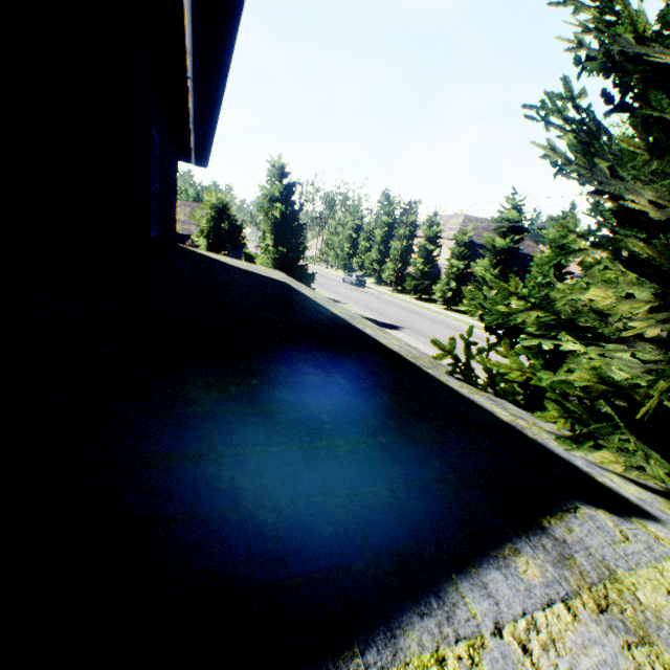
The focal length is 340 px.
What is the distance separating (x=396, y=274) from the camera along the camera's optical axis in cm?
4344

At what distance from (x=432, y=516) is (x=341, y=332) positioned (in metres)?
4.05

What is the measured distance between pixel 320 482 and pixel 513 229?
3462 centimetres

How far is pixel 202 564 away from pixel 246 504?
0.33 meters

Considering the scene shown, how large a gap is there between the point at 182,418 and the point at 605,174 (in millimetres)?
4330

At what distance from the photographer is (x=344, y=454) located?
2145 millimetres

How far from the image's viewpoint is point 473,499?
6.73ft

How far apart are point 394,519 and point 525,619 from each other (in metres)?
0.67

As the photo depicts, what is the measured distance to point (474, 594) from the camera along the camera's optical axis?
155 centimetres

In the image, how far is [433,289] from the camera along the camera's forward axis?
38125 millimetres

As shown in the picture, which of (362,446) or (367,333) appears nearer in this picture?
(362,446)

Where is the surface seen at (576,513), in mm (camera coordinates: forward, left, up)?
(2141, -1542, -1141)

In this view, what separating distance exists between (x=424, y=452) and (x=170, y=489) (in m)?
1.59

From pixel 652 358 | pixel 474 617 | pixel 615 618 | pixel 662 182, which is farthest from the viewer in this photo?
pixel 652 358

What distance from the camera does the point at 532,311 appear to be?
479 cm

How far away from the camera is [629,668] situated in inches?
55.7

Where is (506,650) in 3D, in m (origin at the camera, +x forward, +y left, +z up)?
(1.37, -0.70, -1.29)

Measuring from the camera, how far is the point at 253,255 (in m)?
51.0

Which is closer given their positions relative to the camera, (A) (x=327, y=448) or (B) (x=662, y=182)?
(A) (x=327, y=448)

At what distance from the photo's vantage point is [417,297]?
43031 millimetres

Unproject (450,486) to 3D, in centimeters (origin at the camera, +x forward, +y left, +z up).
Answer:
(211, -73, -95)

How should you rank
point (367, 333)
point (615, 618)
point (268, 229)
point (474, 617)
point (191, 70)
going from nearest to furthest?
point (474, 617)
point (615, 618)
point (191, 70)
point (367, 333)
point (268, 229)

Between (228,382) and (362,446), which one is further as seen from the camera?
(228,382)
